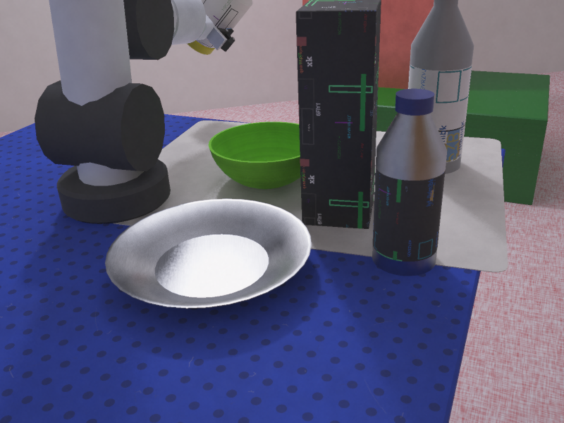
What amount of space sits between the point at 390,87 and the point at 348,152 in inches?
66.88

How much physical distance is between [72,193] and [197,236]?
0.15 m

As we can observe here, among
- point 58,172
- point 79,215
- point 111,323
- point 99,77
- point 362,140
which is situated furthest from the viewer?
point 58,172

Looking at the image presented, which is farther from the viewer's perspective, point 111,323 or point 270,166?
point 270,166

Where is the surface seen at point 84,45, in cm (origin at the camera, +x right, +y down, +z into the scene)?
(-19.2, -16.1, 54.8)

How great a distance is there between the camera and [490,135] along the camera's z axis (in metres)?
1.85

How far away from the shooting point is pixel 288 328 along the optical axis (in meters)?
0.44

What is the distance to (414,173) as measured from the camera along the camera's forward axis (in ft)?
1.47

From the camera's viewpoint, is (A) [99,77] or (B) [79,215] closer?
(A) [99,77]

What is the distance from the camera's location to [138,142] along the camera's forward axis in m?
0.59

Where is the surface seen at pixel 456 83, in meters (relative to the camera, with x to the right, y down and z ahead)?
(0.194, -0.142, 0.628)

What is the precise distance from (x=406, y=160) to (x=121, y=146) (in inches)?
11.16

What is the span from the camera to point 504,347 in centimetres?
130.4

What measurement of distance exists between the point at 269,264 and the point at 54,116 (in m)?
0.27

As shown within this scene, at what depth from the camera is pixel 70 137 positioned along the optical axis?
22.61 inches

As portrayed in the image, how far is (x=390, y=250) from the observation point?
489 millimetres

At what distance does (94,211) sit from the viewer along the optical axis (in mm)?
593
